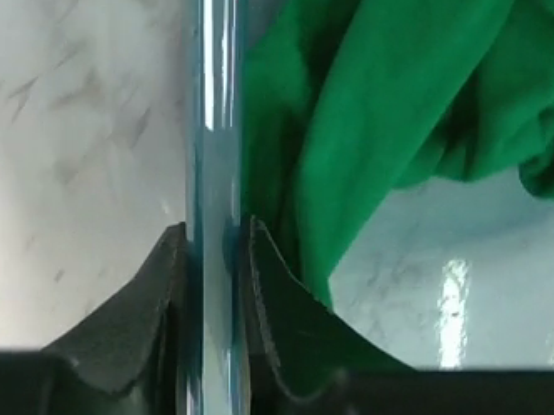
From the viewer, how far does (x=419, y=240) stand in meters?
0.28

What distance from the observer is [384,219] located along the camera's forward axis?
0.867 feet

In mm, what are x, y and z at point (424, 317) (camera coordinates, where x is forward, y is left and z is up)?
(297, -64, -48)

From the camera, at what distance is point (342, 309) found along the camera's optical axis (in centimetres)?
27.8

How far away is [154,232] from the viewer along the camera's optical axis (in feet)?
0.76

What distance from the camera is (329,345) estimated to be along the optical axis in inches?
3.28

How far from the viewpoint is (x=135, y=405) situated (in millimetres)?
64

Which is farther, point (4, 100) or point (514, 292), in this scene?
point (514, 292)

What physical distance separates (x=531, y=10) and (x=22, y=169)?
0.528 feet

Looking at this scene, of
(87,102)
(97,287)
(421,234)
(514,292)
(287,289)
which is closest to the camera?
(287,289)

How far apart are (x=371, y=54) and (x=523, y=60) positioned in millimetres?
49

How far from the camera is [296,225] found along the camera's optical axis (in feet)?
0.62

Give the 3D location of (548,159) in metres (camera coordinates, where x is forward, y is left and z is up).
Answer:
(0.233, -0.093, 0.017)

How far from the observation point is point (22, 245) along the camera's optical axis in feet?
0.70

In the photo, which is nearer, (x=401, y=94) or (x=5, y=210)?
(x=401, y=94)

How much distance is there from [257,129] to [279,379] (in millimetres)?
134

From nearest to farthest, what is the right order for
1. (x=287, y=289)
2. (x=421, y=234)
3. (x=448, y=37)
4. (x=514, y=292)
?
(x=287, y=289)
(x=448, y=37)
(x=421, y=234)
(x=514, y=292)

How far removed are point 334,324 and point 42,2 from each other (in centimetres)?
14.3

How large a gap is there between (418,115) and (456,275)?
0.13 m

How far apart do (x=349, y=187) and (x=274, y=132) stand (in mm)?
28

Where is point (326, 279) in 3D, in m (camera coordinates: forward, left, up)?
(0.193, -0.014, -0.020)

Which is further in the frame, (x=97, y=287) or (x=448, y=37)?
(x=97, y=287)

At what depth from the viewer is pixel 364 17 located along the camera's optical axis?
0.18 m
